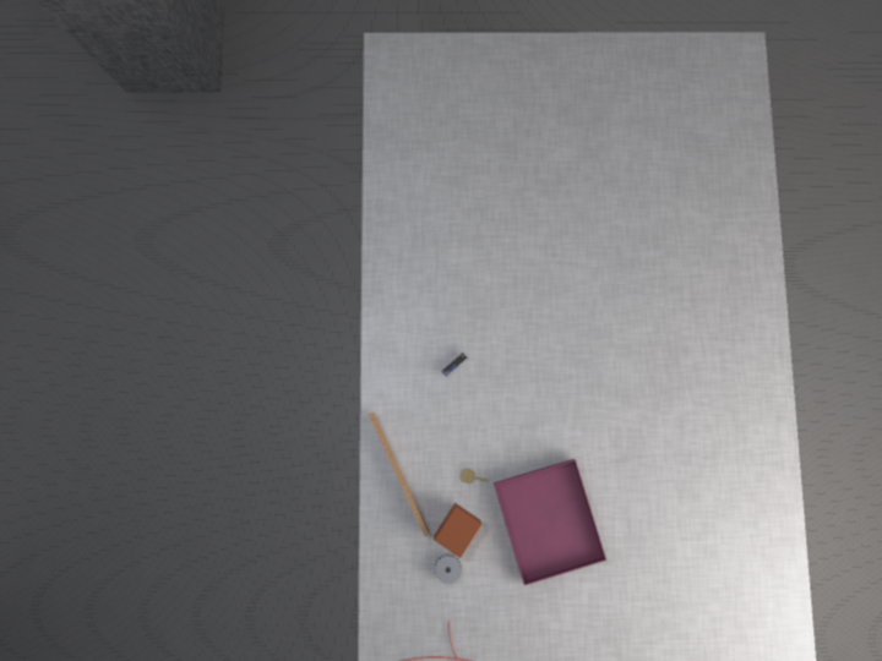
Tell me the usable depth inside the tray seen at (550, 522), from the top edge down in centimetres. 1.8 cm
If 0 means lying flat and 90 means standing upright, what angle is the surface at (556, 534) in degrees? 0 degrees
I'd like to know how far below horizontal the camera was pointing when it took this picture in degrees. 83 degrees
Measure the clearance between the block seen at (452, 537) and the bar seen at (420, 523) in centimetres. 0.9 cm
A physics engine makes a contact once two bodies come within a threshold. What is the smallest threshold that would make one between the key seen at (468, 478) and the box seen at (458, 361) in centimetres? 16.1 cm
